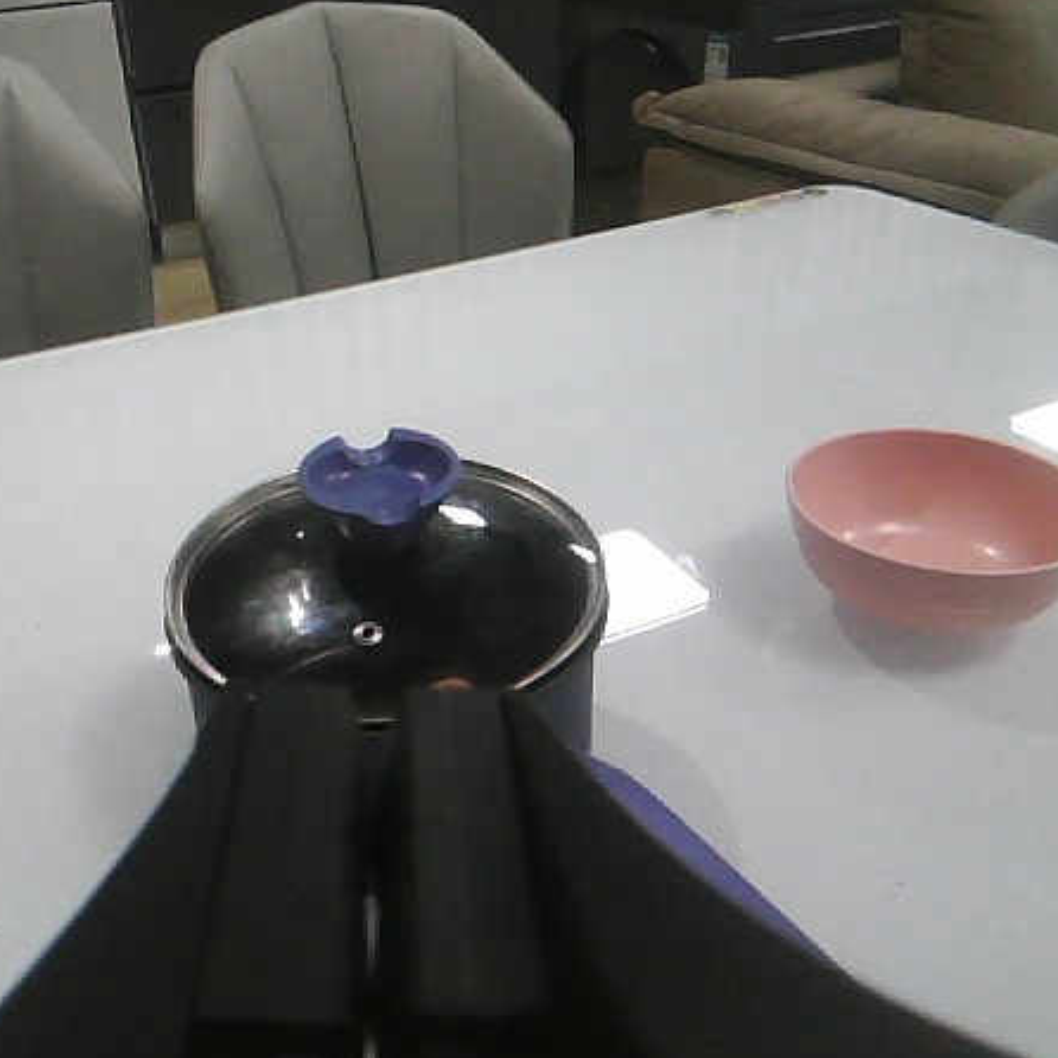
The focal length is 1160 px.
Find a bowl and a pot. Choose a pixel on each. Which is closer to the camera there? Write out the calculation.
Bowl: at (942, 530), depth ≈ 59.7 cm
Pot: at (394, 565), depth ≈ 42.6 cm
Depths: 42.6 < 59.7
Closer to the camera: pot
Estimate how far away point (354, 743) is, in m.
0.100
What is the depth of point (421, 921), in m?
0.080
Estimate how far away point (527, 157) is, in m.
1.421
